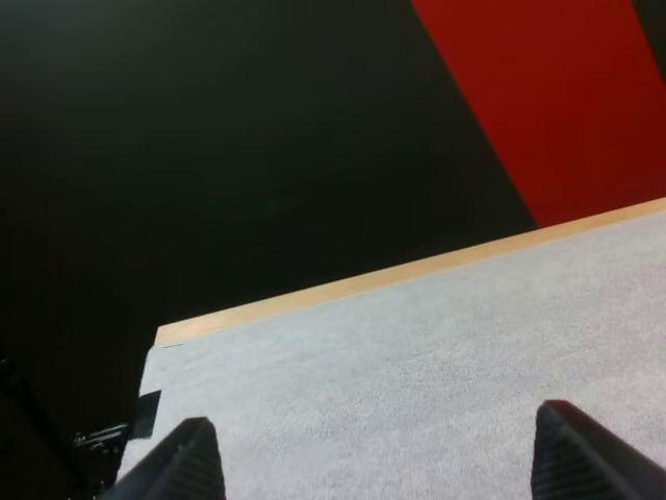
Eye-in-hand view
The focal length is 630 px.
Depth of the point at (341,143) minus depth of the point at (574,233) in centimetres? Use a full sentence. The extra depth of the point at (341,143) over the point at (574,233) is 24.7 cm.
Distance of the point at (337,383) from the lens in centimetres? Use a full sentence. The image puts the point at (337,383) at a depth of 65.2 cm.
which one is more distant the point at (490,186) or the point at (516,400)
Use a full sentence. Looking at the point at (490,186) and the point at (516,400), the one further back is the point at (490,186).
